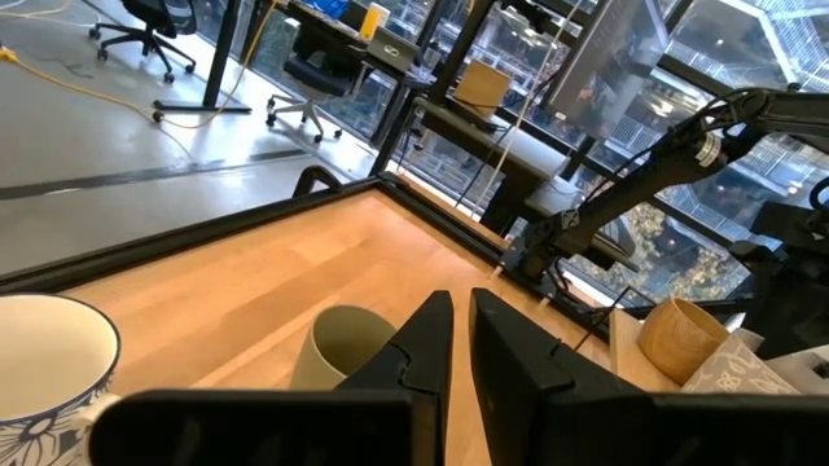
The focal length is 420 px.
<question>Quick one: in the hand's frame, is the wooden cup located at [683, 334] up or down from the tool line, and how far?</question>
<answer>down 19.4cm</answer>
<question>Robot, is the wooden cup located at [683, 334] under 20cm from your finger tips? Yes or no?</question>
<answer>no</answer>
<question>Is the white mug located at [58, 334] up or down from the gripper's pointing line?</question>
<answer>down</answer>
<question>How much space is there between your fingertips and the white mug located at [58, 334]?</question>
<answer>24.6cm</answer>
